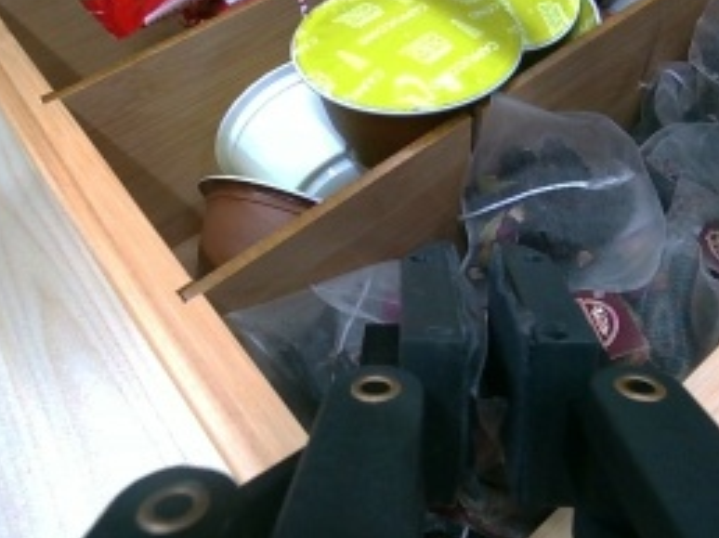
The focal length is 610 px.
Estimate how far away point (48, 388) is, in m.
0.180
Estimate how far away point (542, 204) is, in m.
0.138
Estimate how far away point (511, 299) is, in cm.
8.1
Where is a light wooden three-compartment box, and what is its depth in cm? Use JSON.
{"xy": [112, 104], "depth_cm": 14.9}
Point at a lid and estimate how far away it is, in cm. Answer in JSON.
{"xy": [408, 45], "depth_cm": 13.5}
